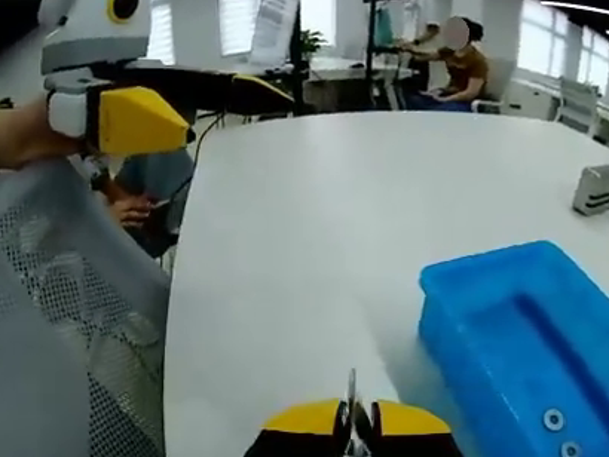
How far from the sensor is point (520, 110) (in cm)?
246.2

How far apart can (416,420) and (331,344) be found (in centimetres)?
11.7

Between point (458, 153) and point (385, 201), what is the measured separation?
9.12 inches

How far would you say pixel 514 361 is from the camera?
0.156 meters

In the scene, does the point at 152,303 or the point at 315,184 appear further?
the point at 315,184

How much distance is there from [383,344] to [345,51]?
437.6cm

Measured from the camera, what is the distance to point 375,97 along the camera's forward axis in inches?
88.06

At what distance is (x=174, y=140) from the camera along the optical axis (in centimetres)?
10.2

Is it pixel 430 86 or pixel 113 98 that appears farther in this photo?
pixel 430 86

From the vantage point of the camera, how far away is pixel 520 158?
0.466m

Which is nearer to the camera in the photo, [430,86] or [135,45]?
[135,45]

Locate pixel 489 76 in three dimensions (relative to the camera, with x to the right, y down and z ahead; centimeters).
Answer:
(121.2, -108.5, 169.9)

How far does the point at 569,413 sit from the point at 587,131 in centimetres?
278.9

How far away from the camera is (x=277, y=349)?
19.2 centimetres

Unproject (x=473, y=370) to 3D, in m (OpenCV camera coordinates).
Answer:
(0.079, 0.069, 0.124)

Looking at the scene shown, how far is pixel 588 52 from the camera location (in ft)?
10.626

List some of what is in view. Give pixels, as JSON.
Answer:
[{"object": "tweezers", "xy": [352, 390]}]

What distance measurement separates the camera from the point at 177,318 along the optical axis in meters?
0.219
